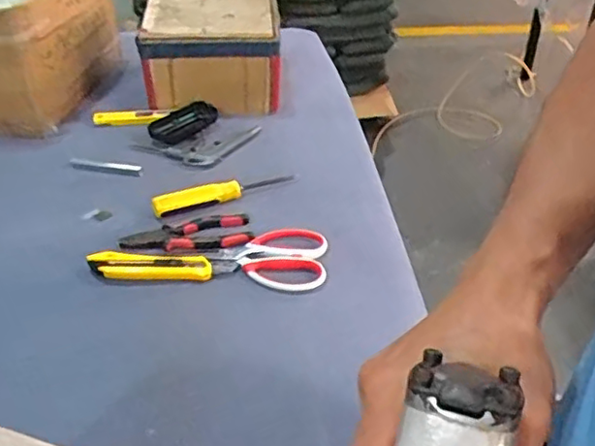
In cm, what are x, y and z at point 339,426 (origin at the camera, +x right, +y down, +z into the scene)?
(3.9, 18.6, 57.6)

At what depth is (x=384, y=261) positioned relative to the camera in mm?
741

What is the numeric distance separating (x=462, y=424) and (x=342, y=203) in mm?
622

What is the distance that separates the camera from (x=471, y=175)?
229.6 cm

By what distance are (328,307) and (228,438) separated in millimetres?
189

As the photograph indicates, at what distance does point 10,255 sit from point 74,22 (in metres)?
0.408

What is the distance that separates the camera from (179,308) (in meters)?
0.684

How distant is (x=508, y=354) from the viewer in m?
0.281

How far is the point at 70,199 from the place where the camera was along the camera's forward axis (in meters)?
0.819

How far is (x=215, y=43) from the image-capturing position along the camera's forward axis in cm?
96.0

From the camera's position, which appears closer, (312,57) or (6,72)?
(6,72)

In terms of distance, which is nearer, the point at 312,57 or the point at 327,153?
the point at 327,153

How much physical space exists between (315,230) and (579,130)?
45.0cm

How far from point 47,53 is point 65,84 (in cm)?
8.4

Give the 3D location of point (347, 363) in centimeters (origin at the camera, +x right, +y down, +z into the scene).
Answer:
(5.0, 14.1, 63.5)

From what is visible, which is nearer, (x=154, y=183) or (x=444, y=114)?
(x=154, y=183)

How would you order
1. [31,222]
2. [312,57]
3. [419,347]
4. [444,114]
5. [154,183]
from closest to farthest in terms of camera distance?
[419,347] → [31,222] → [154,183] → [312,57] → [444,114]

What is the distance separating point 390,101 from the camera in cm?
247.3

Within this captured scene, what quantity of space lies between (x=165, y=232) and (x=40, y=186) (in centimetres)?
20.2

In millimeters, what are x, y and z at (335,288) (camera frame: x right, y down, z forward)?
(43, 74, 709)

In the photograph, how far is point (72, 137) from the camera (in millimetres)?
947

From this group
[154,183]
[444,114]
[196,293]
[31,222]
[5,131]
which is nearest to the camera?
[196,293]

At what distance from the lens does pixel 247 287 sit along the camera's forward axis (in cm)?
70.5
